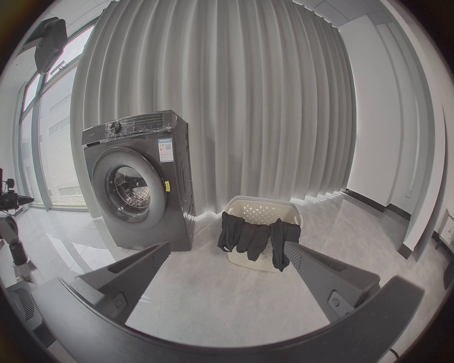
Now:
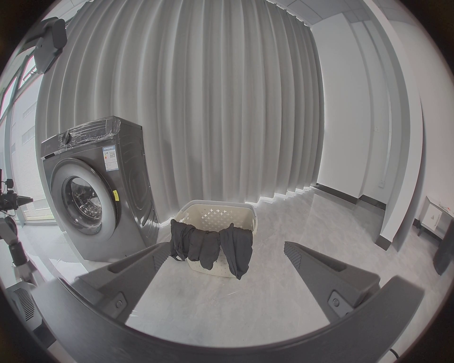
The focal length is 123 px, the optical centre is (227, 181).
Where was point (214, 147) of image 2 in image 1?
[254, 146]
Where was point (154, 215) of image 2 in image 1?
[193, 208]
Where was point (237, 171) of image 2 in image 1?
[273, 171]
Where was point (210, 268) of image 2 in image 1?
[255, 259]
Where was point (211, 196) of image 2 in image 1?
[246, 194]
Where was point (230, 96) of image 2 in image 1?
[270, 98]
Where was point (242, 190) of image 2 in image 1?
[277, 190]
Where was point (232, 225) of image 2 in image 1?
[279, 220]
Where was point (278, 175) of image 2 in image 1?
[311, 178]
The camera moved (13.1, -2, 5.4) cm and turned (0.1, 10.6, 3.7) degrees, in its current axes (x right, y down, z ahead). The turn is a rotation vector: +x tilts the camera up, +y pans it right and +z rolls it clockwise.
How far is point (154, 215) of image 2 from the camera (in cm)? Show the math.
Same point in image 1: (193, 208)
Lens distortion: too large to triangulate
Depth by eye ≈ 88.0 cm
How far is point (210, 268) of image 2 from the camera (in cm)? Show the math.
Same point in image 1: (255, 259)
Lens distortion: too large to triangulate
Depth by eye ≈ 44.7 cm
